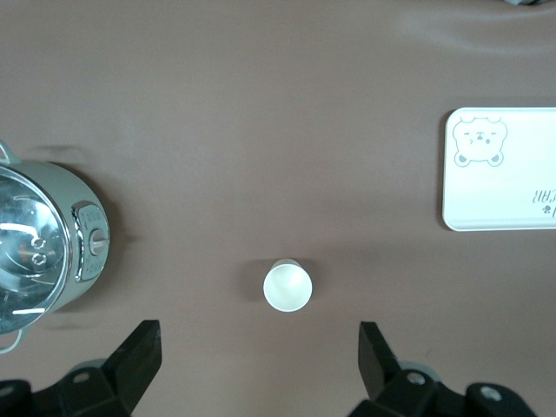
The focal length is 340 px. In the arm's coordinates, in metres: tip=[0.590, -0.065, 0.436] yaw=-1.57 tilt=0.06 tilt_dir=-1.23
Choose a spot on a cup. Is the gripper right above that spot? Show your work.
Cup: at (288, 286)
Where the gripper would land: (261, 230)
Offset right in the image ~ 0.042 m
Offset up in the image ~ -0.083 m
Image right, in the arm's axes = (cos(yaw), sin(yaw)) = (cos(-1.57), sin(-1.57)) = (0.001, -1.000)
Image up, in the arm's axes = (-sin(yaw), cos(yaw)) = (1.000, 0.001)
Move = offset right * image right + offset up * image up = 0.042 * (0.001, -1.000) + (-0.083) * (1.000, 0.001) = (-0.083, -0.042) m
Goal = tip + move = (0.590, -0.065) + (-0.083, -0.042) = (0.507, -0.107) m
Distance to move = sqrt((-0.083)**2 + (-0.042)**2) = 0.093 m
Lined up (within 0.02 m)? 0.093 >= 0.02, so no
